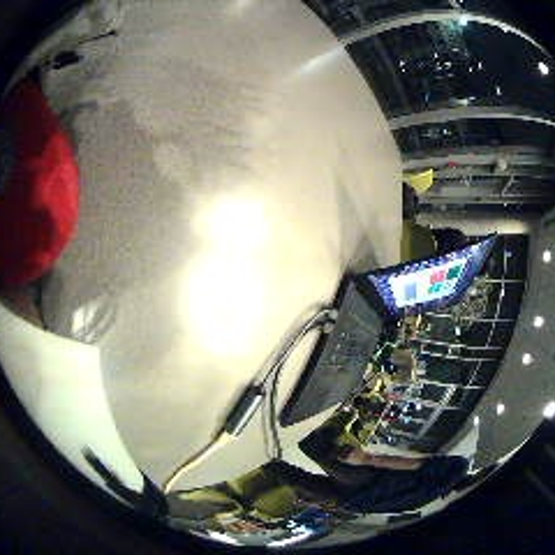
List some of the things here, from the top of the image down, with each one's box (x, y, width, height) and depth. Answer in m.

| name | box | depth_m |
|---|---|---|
| yellow chair | [402, 169, 33, 25] | 1.507 |
| yellow chair | [400, 222, 37, 39] | 0.658 |
| black laptop | [280, 236, 217, 190] | 0.325 |

